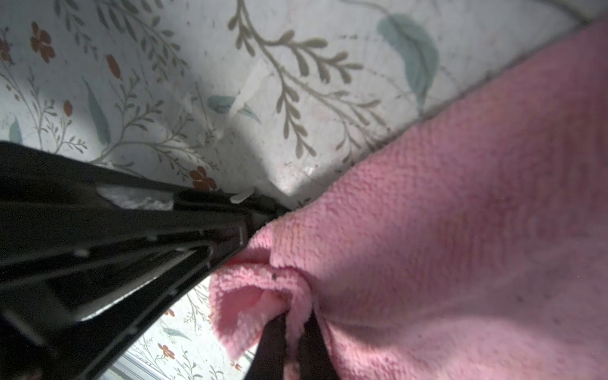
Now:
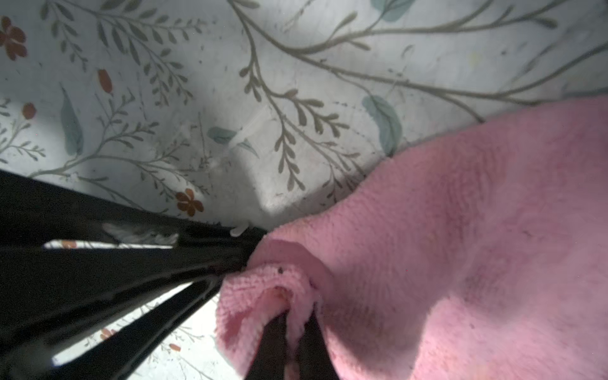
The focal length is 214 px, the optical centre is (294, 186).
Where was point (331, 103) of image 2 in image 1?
[336, 38]
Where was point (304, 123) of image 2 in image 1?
[306, 73]
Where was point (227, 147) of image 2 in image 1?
[228, 116]
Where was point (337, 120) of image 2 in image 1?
[347, 60]
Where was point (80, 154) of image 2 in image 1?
[109, 142]
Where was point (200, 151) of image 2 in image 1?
[204, 125]
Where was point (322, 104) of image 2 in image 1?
[325, 43]
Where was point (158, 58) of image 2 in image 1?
[150, 30]
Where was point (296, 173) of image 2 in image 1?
[304, 136]
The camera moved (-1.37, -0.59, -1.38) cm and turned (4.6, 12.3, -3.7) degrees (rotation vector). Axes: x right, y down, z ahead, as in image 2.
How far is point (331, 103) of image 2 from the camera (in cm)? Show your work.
Same point in image 1: (336, 38)
Lens distortion: small, but non-square pixels can throw off triangulation
Depth ≈ 8.5 cm
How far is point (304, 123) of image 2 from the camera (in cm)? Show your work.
Same point in image 1: (306, 73)
Lens distortion: small, but non-square pixels can throw off triangulation
Depth ≈ 8.8 cm
